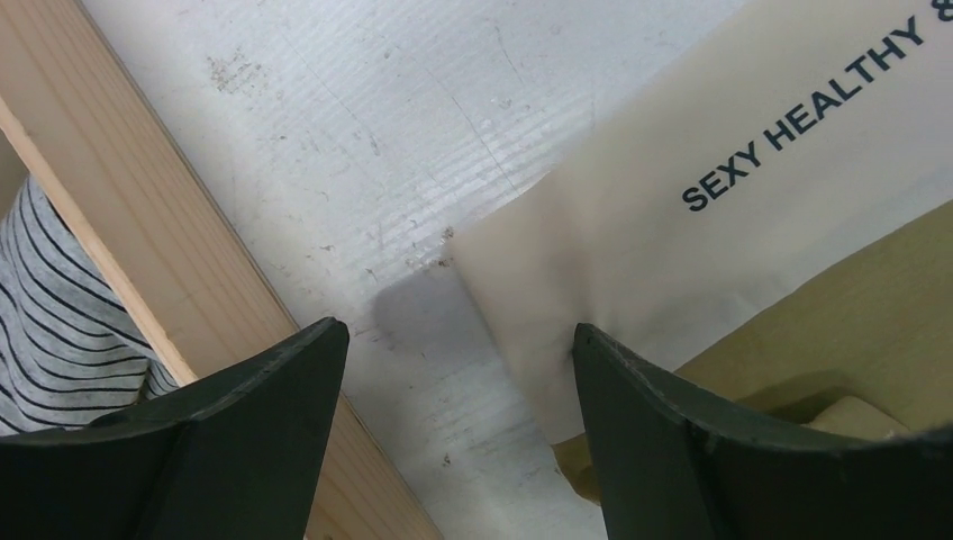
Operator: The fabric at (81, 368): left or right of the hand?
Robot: Left, that's it.
